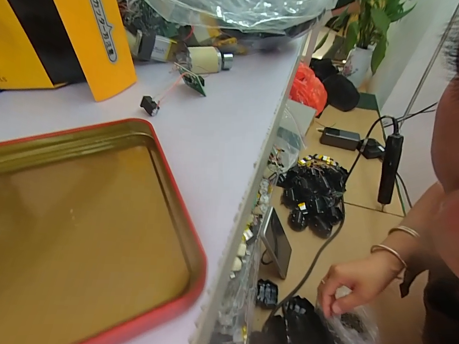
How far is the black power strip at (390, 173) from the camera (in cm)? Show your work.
Edge pixels: (395, 134), (384, 205)
Physical size ≈ 19.7 cm
Apparent size = √((395 − 384)² + (205 − 134)²) = 72 px
Focal length ≈ 230 px
Depth = focal length × physical size ÷ apparent size = 230 × 19.7 ÷ 72 = 62.9 cm
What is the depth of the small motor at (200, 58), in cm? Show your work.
Edge pixels: (176, 60), (232, 60)
Physical size ≈ 4.6 cm
Apparent size = 232 − 176 = 56 px
Depth = focal length × physical size ÷ apparent size = 230 × 4.6 ÷ 56 = 18.9 cm
